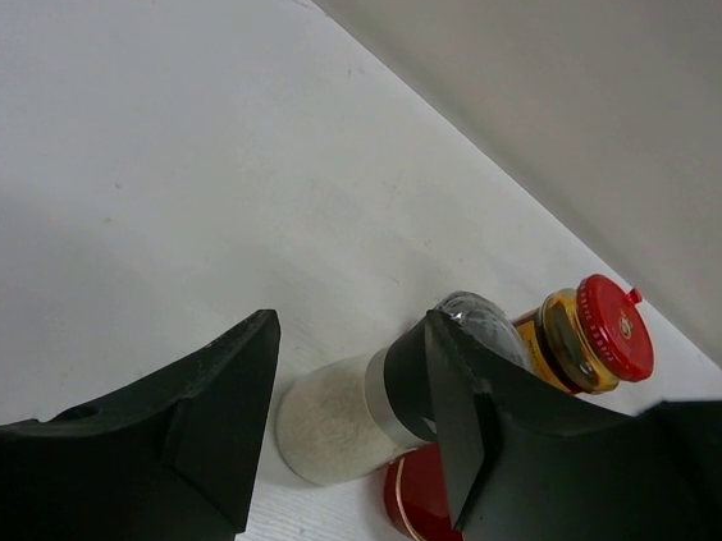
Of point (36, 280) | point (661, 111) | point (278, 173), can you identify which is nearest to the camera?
point (36, 280)

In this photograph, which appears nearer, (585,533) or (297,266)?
(585,533)

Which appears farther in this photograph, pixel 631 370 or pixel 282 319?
pixel 282 319

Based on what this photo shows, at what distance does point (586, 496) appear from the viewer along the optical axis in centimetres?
5.0

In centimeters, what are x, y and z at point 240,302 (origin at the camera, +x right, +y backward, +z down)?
(-7.2, -29.9, 1.9)

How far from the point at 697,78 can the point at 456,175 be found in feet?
0.902

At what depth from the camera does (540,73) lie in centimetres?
55.4

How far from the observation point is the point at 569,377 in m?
0.288

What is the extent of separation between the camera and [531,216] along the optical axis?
0.611 m

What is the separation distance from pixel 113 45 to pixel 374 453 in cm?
30.5

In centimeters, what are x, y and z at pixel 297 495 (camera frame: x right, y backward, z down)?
(-3.4, -26.7, 12.1)

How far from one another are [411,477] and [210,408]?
0.242 meters

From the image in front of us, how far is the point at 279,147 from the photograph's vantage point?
0.383m

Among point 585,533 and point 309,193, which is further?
point 309,193

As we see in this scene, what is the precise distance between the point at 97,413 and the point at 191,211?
0.248m

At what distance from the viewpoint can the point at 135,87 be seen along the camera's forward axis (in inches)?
12.70

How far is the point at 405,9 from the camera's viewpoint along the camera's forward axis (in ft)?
1.767

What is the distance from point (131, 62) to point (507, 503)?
358 mm

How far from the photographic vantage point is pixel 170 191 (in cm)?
30.4

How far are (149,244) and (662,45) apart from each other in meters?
0.532

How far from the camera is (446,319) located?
0.133m

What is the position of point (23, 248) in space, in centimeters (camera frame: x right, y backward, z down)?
(-16.2, -23.9, -1.0)

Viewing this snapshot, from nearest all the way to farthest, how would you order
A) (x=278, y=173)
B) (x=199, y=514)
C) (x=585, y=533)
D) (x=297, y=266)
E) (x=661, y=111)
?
1. (x=585, y=533)
2. (x=199, y=514)
3. (x=297, y=266)
4. (x=278, y=173)
5. (x=661, y=111)
